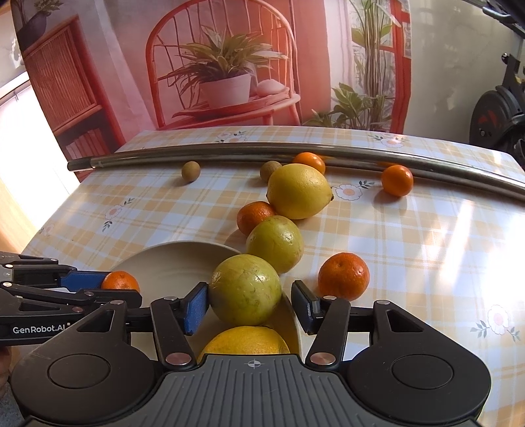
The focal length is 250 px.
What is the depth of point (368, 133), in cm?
36.9
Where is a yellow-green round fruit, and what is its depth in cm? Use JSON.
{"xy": [245, 291], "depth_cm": 12.4}
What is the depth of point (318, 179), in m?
0.219
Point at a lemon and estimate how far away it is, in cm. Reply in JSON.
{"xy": [241, 340], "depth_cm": 10.9}
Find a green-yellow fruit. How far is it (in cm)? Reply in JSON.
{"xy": [276, 240], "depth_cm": 18.6}
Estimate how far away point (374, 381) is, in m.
0.045
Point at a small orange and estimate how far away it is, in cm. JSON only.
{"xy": [343, 276], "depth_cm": 16.4}
